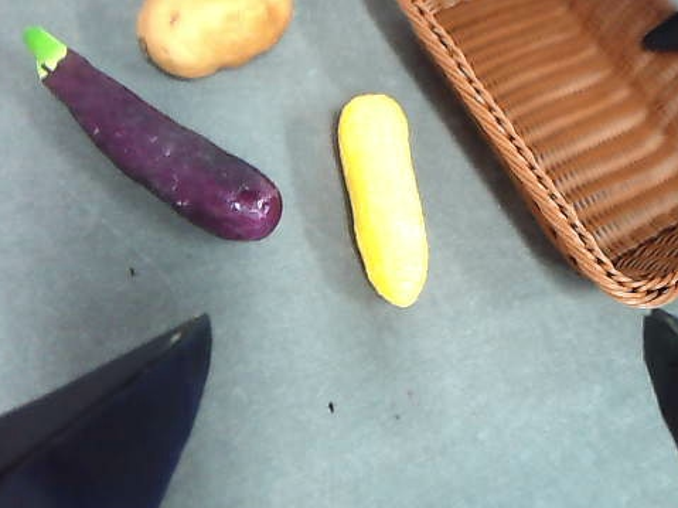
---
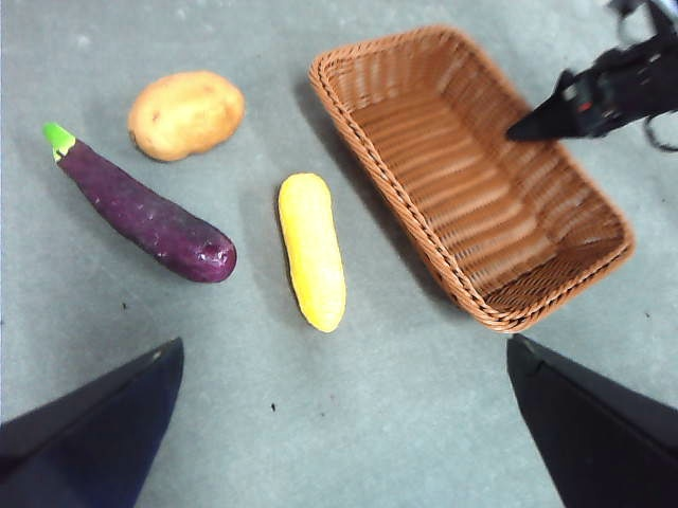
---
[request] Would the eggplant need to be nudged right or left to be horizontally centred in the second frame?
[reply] right
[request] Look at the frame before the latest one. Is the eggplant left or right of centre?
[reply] left
